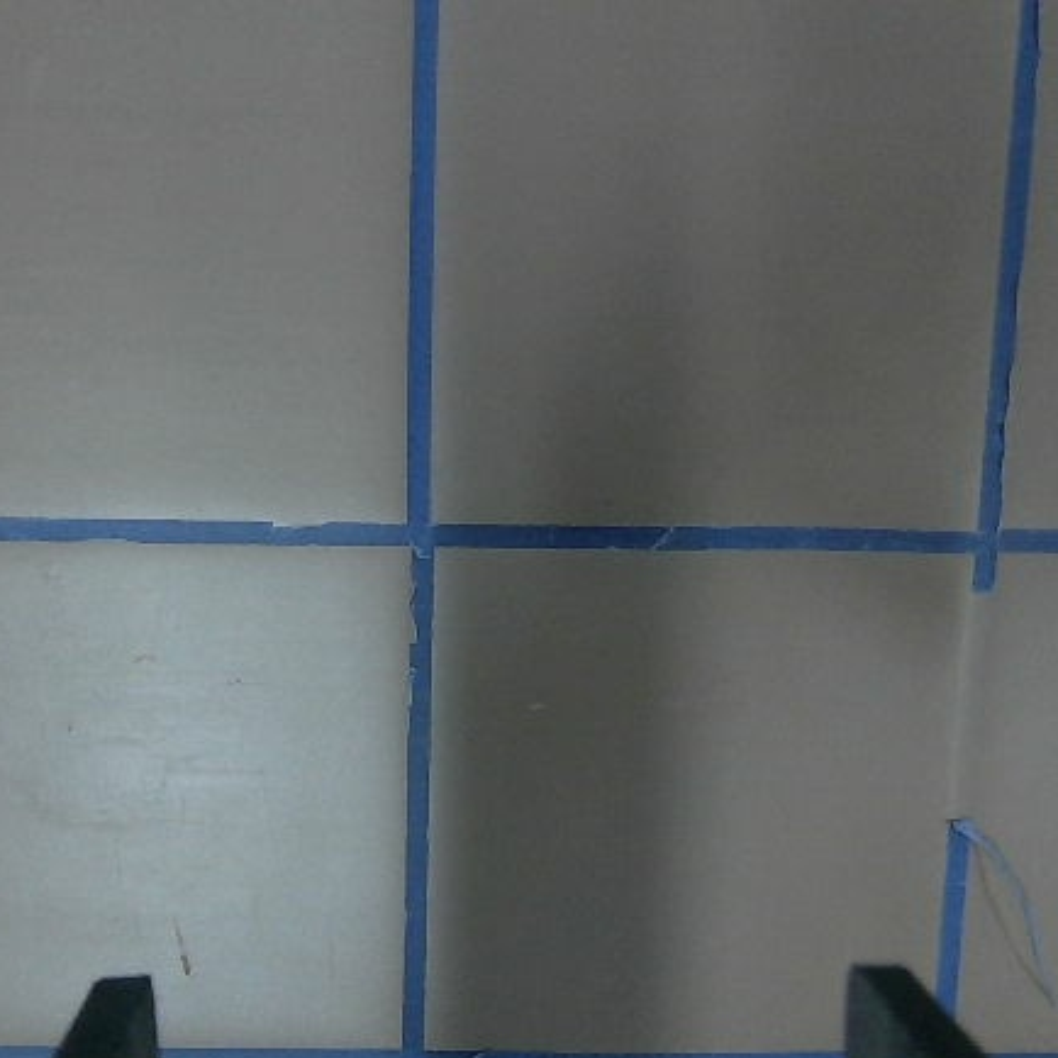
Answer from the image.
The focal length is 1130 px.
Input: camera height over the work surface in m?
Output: The camera is 0.480 m above the work surface.
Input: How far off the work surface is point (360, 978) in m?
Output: Relative to the work surface, the height of point (360, 978) is 0.000 m.
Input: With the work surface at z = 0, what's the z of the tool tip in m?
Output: The tool tip's height over the work surface is 0.329 m.
